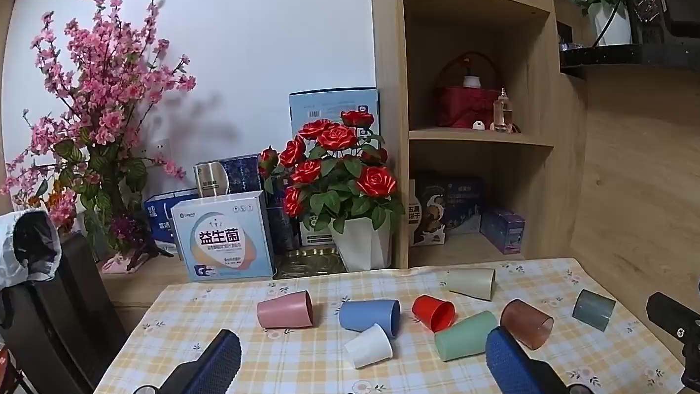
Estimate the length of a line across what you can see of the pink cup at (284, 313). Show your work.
Real span ≈ 6.2 cm
Edge pixels: (282, 296), (287, 328)
Span in pixels = √((287 − 282)² + (328 − 296)²) = 32 px
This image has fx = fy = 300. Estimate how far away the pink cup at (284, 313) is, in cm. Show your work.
Distance = focal length × real span / span in pixels = 300 × 6.2 / 32 = 58.1 cm
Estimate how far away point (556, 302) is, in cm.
60.5
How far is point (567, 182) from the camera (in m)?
0.695
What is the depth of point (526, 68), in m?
0.683
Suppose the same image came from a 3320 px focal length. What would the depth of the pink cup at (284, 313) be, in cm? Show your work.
Distance = focal length × real span / span in pixels = 3320 × 6.2 / 32 = 643.2 cm
